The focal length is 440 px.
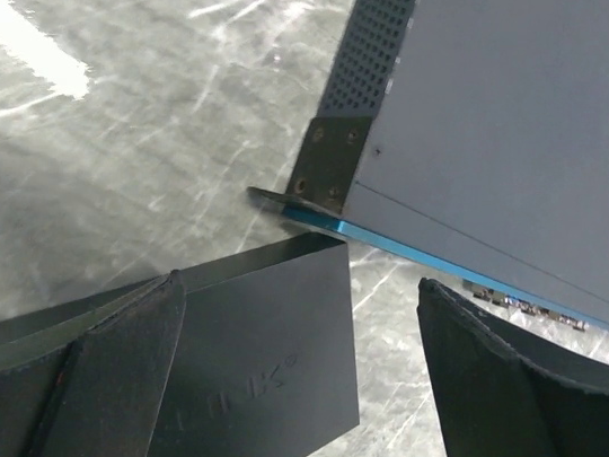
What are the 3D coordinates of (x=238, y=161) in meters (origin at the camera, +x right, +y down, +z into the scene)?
(-0.028, -0.028, 0.188)

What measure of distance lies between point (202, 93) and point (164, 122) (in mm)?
19

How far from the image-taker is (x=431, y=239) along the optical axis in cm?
20.0

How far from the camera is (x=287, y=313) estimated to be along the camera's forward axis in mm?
184

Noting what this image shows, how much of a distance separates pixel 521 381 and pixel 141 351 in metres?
0.090

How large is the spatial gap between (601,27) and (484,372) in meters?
0.257

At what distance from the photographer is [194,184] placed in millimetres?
179

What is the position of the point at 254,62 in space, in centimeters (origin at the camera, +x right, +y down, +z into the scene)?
(-2.1, -6.9, 18.4)

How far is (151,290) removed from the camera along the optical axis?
0.414 feet

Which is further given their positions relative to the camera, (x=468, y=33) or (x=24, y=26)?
(x=468, y=33)

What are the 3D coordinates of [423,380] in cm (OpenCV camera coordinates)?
(7.9, 10.1, 28.9)

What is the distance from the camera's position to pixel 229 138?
0.603ft

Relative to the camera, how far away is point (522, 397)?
0.071 metres

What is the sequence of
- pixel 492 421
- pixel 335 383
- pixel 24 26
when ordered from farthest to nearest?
pixel 335 383, pixel 24 26, pixel 492 421

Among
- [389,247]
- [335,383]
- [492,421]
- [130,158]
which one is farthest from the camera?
[335,383]

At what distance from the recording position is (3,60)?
13.8cm

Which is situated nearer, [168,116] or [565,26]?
[168,116]

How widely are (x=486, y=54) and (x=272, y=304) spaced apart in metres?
0.147

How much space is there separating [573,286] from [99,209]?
0.293 metres

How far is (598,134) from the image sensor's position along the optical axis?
272mm

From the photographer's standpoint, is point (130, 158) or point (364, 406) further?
point (364, 406)

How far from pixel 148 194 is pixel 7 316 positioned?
6.3 centimetres

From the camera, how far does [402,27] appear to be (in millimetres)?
172
